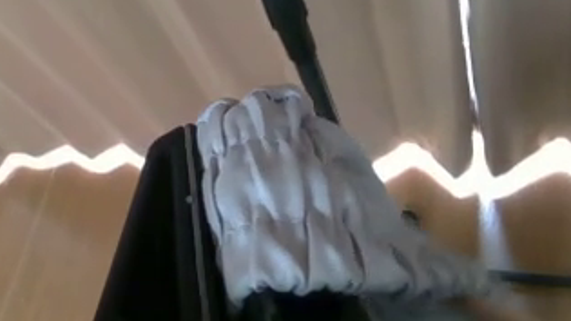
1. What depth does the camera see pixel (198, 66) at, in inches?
44.7
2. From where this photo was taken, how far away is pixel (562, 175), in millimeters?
1265
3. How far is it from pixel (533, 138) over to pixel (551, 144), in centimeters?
5.0
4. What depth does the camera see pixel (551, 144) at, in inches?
48.4
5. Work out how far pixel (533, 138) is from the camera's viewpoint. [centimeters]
120.2
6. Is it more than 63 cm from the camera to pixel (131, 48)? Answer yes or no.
yes
